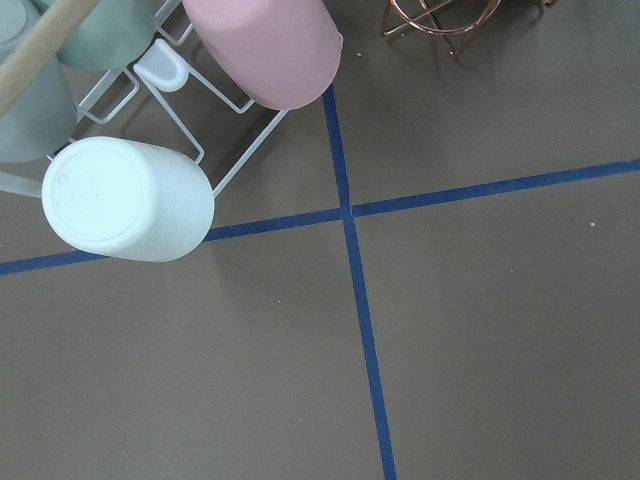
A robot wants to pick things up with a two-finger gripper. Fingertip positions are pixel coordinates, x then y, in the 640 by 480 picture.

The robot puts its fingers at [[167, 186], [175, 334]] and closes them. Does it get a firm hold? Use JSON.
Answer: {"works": false, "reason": "finger_hits_object"}

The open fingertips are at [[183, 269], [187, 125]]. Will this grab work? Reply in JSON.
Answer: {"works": false, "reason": "slips"}

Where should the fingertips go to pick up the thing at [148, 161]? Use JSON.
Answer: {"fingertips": [[117, 274], [148, 128]]}

